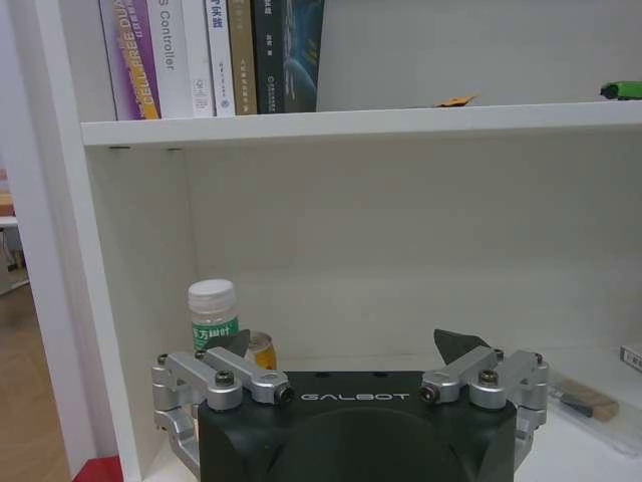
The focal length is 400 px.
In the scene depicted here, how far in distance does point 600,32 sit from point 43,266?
0.850m

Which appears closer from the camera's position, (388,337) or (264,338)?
(264,338)

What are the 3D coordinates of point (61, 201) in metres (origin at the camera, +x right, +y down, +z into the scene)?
(-0.381, -0.065, 0.573)

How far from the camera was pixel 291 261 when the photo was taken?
0.586 meters

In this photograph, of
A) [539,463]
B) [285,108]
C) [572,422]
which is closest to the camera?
[285,108]

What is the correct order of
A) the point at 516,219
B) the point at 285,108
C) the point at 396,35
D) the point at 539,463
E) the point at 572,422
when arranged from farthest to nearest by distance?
the point at 516,219
the point at 396,35
the point at 572,422
the point at 539,463
the point at 285,108

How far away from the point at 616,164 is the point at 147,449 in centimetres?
69.3

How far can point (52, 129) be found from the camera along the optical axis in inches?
21.61

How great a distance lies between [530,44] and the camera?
0.519 m

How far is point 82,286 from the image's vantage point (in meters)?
0.603

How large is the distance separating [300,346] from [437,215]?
28.8 centimetres

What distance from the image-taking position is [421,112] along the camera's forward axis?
0.313 m

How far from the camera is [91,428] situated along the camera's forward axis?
2.149 ft

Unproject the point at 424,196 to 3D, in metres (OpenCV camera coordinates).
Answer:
(0.146, -0.071, 0.564)

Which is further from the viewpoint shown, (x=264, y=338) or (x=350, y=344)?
(x=350, y=344)

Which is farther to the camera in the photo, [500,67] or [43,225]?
[43,225]

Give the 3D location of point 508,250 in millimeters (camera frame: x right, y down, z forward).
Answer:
(274, 7, 581)

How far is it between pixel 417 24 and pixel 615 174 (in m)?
0.348

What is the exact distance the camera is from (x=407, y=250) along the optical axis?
1.908ft

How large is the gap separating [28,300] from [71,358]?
303.7cm

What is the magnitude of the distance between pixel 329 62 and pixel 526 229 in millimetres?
365

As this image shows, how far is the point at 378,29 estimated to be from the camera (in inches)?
20.33

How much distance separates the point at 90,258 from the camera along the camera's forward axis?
1.107 feet
